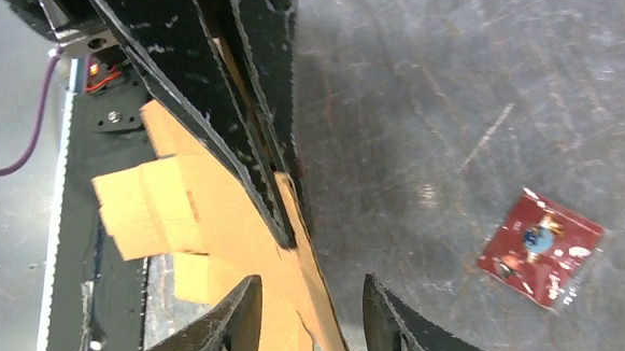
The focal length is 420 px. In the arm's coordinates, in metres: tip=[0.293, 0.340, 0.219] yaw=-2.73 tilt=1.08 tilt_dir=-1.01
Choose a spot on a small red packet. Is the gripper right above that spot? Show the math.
Small red packet: at (542, 242)
Spot straight below the gripper: (311, 286)
Offset right in the image ~ 0.123 m
Offset up in the image ~ 0.039 m
Image right, in the arm's axes = (cos(yaw), sin(yaw)) = (cos(-2.73), sin(-2.73)) = (-0.916, -0.400)
Image up, in the arm's axes = (-sin(yaw), cos(yaw)) = (0.400, -0.916)
Move = offset right * image right + offset up * image up = 0.123 * (-0.916, -0.400) + 0.039 * (0.400, -0.916) = (-0.097, -0.085) m
Target = tip + move = (0.293, 0.340) + (-0.097, -0.085) = (0.196, 0.255) m
Length of the move = sqrt((-0.097)**2 + (-0.085)**2) = 0.129 m
Lined up (within 0.02 m)? 0.129 >= 0.02, so no
